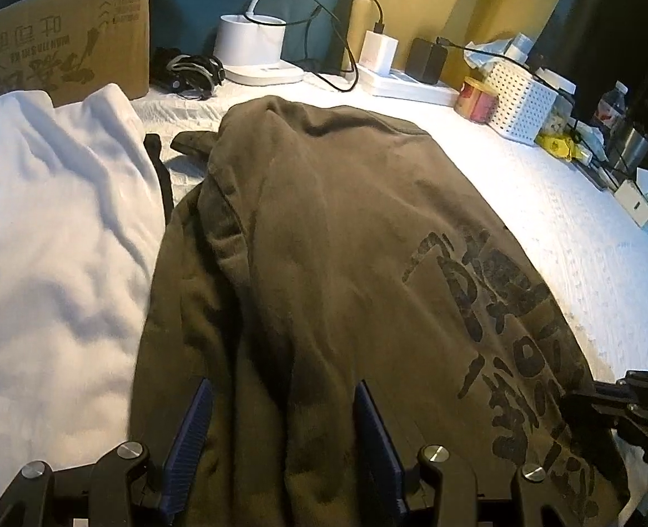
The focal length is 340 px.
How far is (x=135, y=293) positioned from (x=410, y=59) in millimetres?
497

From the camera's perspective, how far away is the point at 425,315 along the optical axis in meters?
0.151

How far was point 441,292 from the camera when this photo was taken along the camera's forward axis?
0.166 m

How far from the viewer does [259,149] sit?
0.572 ft

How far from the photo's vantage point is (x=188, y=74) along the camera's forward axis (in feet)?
0.929

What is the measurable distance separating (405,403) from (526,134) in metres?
0.529

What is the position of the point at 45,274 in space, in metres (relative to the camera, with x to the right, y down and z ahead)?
(-0.116, 0.002, 0.106)

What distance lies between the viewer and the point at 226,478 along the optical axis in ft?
0.293

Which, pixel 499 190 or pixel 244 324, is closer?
pixel 244 324

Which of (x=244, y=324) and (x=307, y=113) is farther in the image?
(x=307, y=113)

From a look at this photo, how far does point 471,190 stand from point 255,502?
251 millimetres

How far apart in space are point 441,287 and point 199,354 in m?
0.121

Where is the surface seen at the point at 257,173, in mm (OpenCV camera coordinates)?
(-32, -46, 164)

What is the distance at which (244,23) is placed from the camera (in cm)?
31.2

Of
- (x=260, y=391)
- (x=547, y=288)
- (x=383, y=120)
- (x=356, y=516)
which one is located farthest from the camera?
(x=383, y=120)

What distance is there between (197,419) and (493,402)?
12.2 centimetres

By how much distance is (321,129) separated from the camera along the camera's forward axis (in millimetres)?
234

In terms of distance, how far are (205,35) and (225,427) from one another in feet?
1.427

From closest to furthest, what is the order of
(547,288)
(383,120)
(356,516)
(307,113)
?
(356,516) → (547,288) → (307,113) → (383,120)

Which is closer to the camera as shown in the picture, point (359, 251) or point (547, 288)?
point (359, 251)

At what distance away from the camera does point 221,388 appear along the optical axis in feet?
0.361

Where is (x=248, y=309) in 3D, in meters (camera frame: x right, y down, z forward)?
(-0.028, 0.017, 0.123)

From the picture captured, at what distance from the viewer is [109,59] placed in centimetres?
21.4
